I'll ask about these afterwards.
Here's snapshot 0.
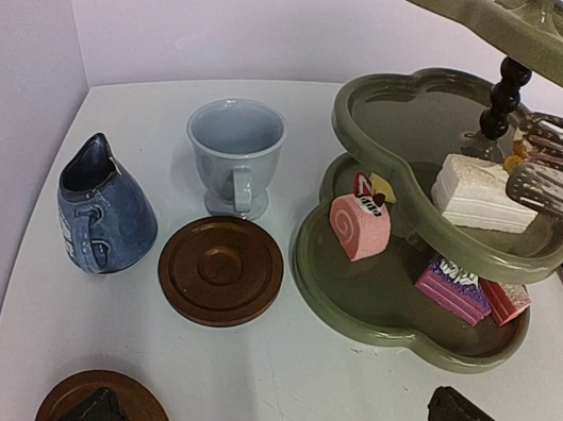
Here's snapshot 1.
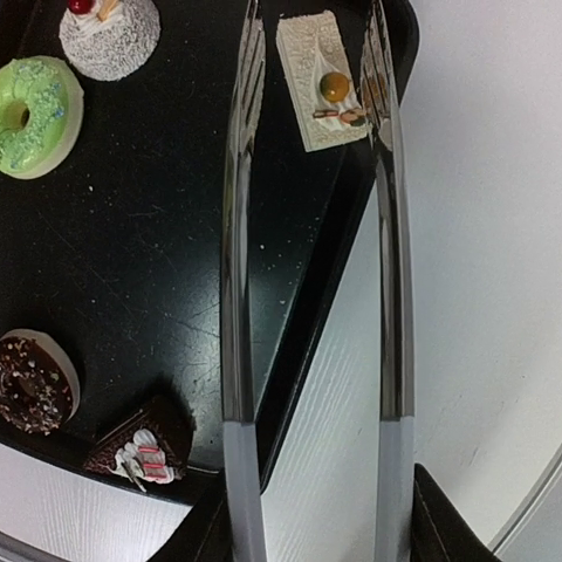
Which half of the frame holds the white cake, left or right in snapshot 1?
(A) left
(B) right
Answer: A
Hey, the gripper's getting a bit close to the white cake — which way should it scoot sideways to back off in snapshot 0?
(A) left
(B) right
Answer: A
